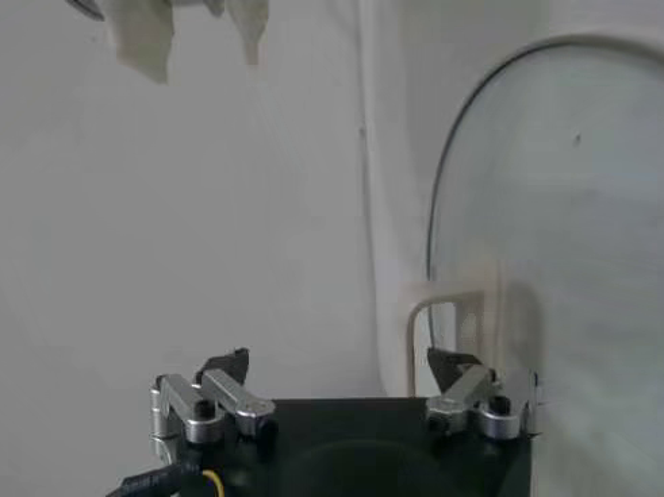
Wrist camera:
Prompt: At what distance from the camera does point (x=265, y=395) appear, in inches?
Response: Looks like 25.2 inches.

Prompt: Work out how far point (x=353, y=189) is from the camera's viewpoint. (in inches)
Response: It's 23.6 inches away.

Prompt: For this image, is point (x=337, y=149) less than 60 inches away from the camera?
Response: yes

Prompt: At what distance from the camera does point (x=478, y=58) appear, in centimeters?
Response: Estimated at 25.5 centimeters.

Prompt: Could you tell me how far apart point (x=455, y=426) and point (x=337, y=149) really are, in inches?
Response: Roughly 18.5 inches in a straight line.

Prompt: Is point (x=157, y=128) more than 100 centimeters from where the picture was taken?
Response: no

